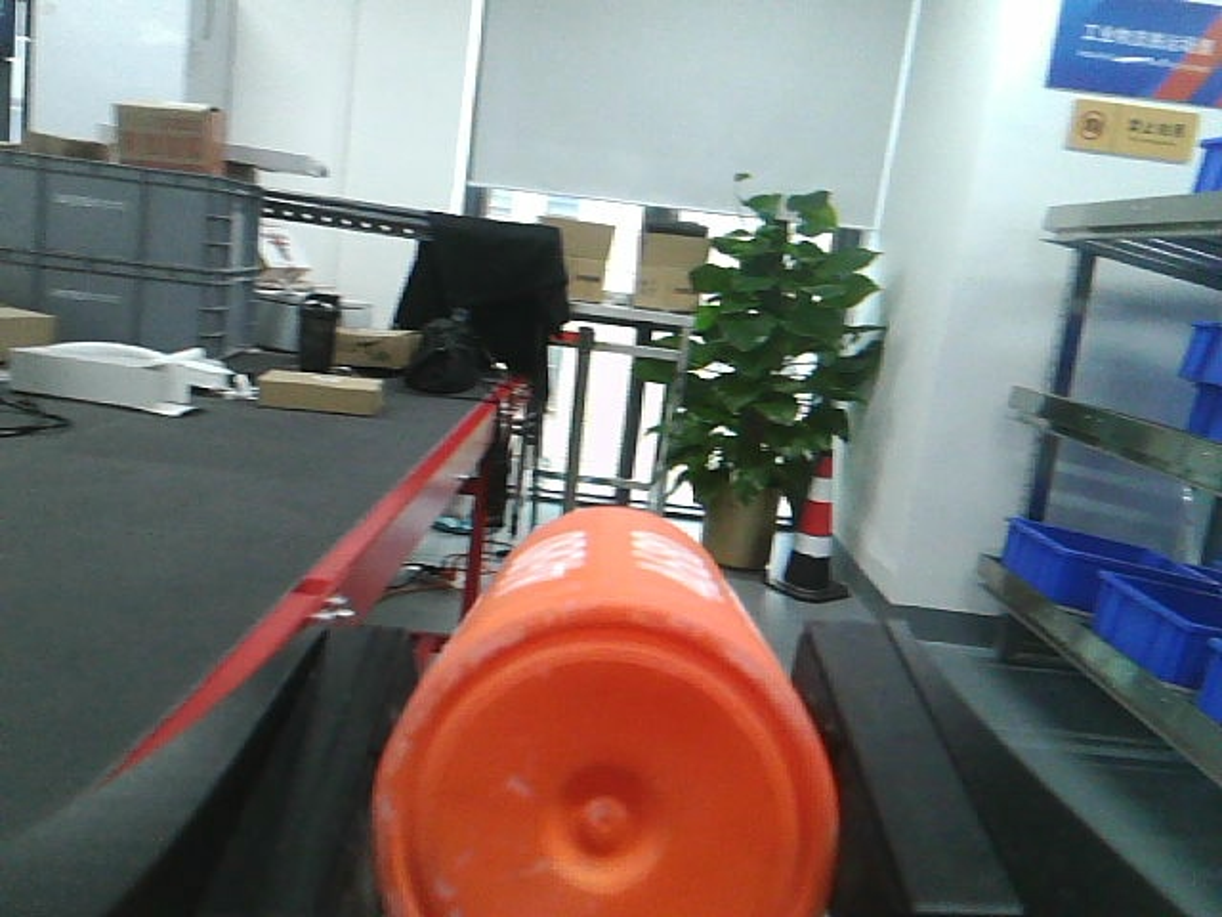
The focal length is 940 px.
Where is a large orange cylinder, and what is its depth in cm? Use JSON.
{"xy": [611, 765], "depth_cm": 8.9}
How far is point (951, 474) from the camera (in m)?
2.899
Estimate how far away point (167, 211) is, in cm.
208.6
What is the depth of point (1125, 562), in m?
2.516
